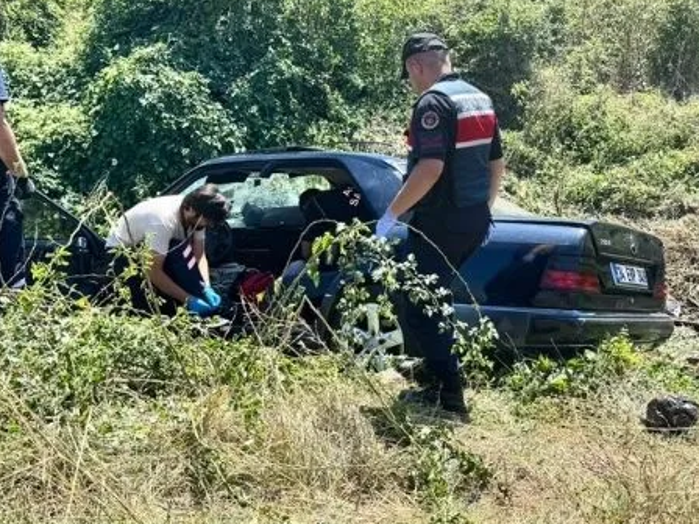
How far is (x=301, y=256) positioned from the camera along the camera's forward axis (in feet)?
19.0

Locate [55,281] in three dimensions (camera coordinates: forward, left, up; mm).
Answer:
(4468, 1219, -80)

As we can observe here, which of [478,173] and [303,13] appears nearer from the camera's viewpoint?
[478,173]

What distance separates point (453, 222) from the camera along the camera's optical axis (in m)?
4.86

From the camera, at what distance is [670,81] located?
16439 millimetres

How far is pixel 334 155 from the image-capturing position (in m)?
5.83

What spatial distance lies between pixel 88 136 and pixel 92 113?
0.84 ft

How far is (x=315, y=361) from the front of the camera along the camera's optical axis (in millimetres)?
4500

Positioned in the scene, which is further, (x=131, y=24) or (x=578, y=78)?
(x=578, y=78)

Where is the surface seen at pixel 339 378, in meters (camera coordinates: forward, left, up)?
(4.42, 0.04, -0.49)

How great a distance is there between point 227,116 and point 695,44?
29.0ft

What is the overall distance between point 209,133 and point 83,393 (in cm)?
665

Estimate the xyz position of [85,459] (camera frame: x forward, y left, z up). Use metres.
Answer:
(3.49, 0.86, -0.64)

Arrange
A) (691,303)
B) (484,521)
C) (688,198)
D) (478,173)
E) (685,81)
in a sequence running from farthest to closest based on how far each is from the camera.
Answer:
(685,81)
(688,198)
(691,303)
(478,173)
(484,521)

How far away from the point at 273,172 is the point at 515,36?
9219mm

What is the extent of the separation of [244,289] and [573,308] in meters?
1.77

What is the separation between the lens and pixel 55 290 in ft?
14.2

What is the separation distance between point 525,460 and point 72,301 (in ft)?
6.43

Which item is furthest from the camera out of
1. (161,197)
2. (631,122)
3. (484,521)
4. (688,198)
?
(631,122)

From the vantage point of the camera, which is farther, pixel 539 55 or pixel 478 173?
pixel 539 55

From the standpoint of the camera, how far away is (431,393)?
4860 mm

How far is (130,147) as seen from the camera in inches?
406

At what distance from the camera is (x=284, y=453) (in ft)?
13.0
